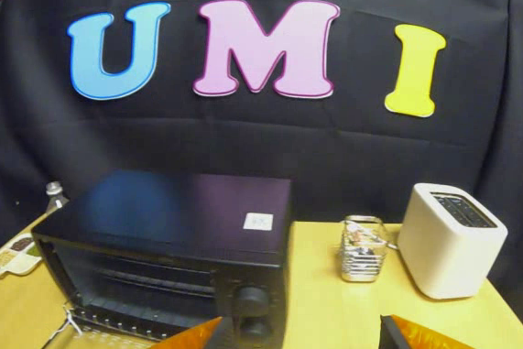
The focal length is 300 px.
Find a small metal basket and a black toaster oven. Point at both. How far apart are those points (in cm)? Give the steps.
Small metal basket: pixel (364, 249), depth ≈ 50.1 cm
Black toaster oven: pixel (169, 263), depth ≈ 26.1 cm
Gap in the image plane ≈ 23.1 cm
Depth gap = 50.1 - 26.1 = 24.0 cm
Total distance = √(gap in the image plane² + depth gap²) = √(23.1² + 24.0²) = 33.3 cm
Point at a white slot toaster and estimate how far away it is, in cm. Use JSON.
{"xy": [452, 240], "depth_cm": 40.8}
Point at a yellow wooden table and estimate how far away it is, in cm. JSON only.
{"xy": [307, 290], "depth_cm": 47.6}
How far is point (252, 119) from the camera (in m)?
0.738
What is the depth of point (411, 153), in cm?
83.1
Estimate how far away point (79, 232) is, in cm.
26.9
